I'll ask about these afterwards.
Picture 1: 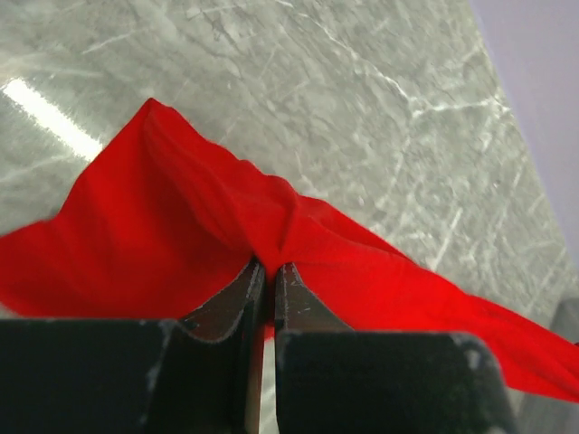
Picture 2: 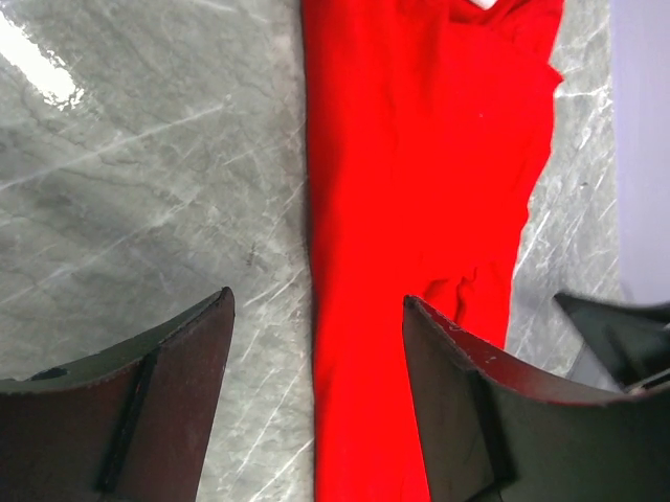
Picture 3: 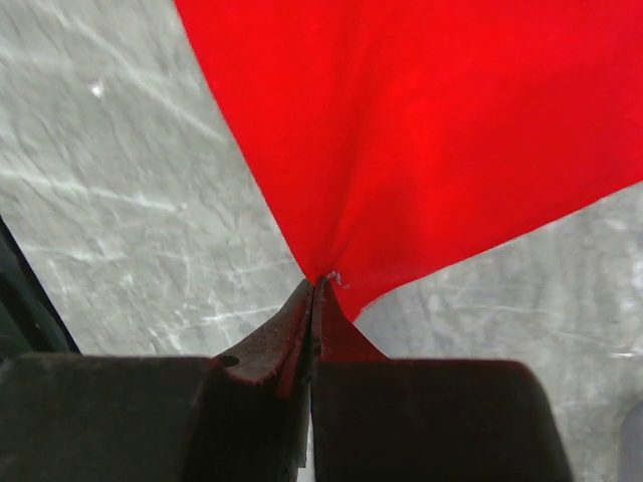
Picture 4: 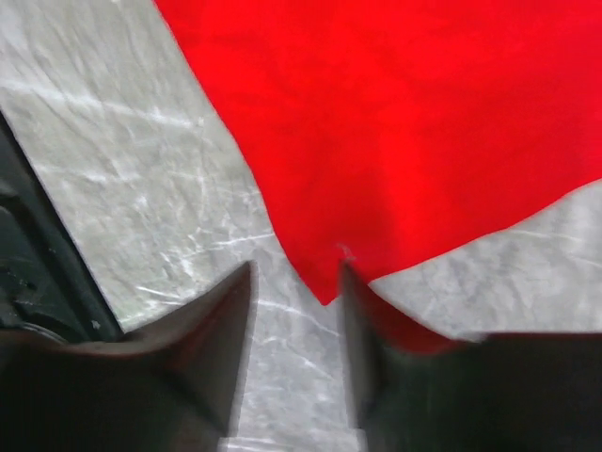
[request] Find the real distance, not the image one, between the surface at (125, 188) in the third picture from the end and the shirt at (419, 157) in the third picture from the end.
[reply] 172mm.
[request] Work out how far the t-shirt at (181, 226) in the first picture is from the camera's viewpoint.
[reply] 231mm.
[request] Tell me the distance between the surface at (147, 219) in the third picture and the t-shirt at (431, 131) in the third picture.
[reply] 129mm.
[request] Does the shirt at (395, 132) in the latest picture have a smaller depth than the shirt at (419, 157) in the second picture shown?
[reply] Yes.
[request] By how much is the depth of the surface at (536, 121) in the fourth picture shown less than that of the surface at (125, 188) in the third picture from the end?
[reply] 24mm.
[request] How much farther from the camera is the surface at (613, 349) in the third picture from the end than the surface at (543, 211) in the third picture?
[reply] 192mm.
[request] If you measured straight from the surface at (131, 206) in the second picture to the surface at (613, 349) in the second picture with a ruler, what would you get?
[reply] 388mm.
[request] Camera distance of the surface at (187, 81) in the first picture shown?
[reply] 239mm.
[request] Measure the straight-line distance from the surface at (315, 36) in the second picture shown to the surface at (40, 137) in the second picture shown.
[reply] 124mm.
